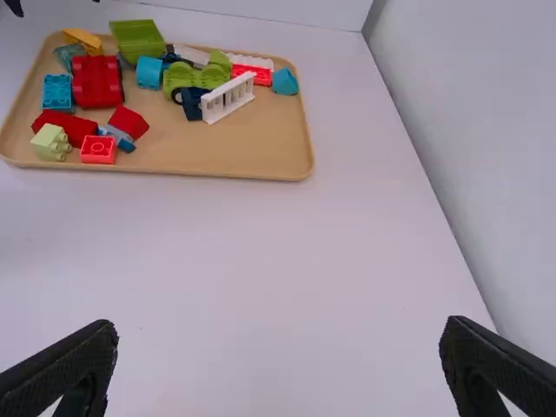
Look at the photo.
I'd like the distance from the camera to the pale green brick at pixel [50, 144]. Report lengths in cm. 37.0
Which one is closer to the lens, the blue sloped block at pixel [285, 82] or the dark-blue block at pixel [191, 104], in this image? dark-blue block
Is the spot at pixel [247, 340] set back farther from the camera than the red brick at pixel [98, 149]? Nope
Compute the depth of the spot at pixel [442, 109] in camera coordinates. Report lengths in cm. 51.8
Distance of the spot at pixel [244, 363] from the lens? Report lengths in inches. 12.5
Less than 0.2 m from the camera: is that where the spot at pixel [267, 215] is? Nope
